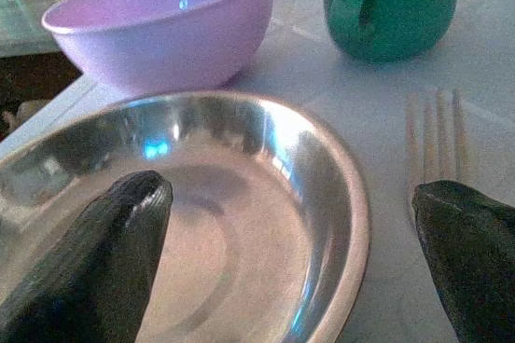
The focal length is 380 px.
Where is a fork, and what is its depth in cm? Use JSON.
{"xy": [437, 139], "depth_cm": 17.0}
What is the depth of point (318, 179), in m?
0.135
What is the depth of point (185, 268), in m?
0.138
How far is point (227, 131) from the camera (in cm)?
17.4
